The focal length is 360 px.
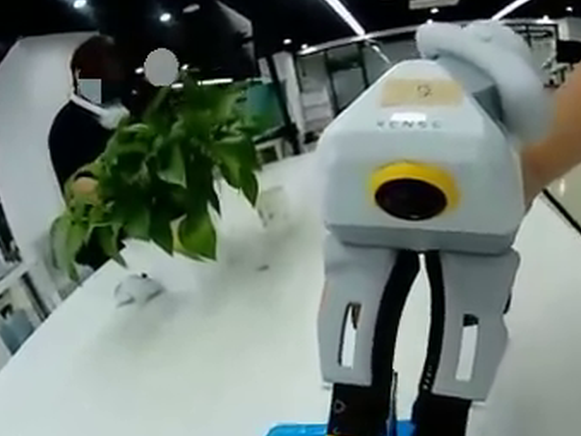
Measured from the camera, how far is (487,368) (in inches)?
4.44

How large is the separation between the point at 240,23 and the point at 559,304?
1918 mm

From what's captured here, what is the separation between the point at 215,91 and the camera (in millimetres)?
574

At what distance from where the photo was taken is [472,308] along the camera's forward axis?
126mm

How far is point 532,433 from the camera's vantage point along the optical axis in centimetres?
17.6

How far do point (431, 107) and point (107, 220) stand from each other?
0.516 meters

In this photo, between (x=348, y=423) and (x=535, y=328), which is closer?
(x=348, y=423)

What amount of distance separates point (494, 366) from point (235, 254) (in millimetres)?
620

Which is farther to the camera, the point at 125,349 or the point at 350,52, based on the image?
the point at 350,52

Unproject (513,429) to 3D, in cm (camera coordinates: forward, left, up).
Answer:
(18.6, -15.2, -14.8)

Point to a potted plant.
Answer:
[175, 184]

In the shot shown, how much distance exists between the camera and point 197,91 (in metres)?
0.562

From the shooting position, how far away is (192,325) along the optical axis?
0.497m

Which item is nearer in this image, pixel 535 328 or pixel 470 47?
pixel 470 47

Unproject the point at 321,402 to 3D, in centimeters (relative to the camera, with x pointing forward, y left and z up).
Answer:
(28.6, -2.2, -15.9)

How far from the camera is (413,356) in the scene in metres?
0.301

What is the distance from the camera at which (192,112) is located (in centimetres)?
56.3

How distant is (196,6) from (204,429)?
4.243 metres
